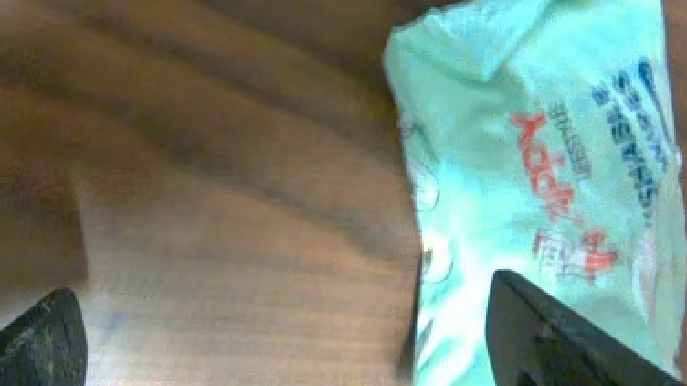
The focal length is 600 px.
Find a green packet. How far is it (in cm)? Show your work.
Location: (525, 70)
Edge pixels: (416, 194), (676, 174)
Apparent size = sqrt((676 - 416)**2 + (194 - 174)**2) = 261 px
Actual size ~ 5.7 cm
Depth = focal length * actual size / apparent size = 600 * 5.7 / 261 = 13.1 cm
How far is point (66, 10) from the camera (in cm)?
9.8
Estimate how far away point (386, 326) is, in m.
0.135
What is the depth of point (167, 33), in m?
0.105
